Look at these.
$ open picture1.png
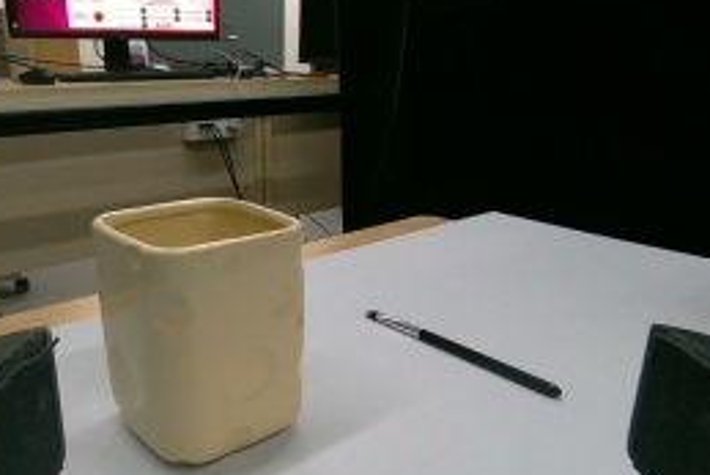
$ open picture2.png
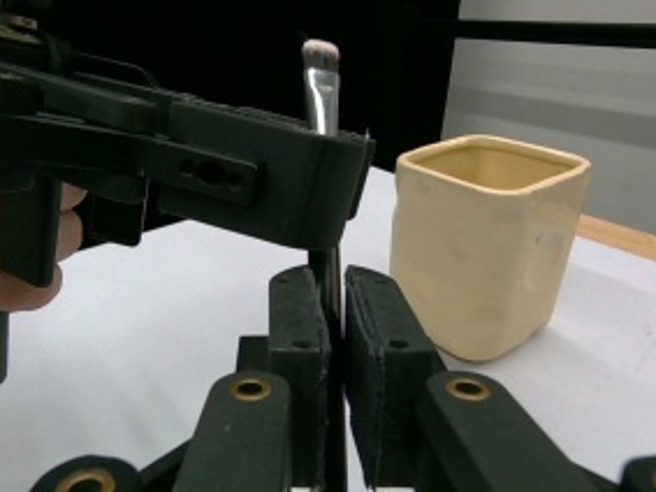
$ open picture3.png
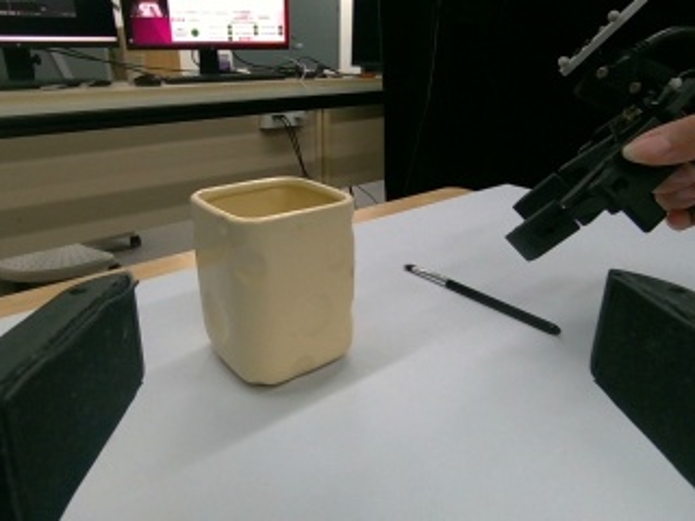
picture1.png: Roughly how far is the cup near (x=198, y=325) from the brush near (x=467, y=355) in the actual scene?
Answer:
Approx. 20.5 cm.
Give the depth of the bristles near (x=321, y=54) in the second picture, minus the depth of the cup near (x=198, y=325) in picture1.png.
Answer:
-12.3 cm.
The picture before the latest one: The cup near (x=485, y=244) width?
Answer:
Approx. 10.0 cm.
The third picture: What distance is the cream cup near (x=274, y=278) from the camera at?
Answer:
Approx. 25.2 cm.
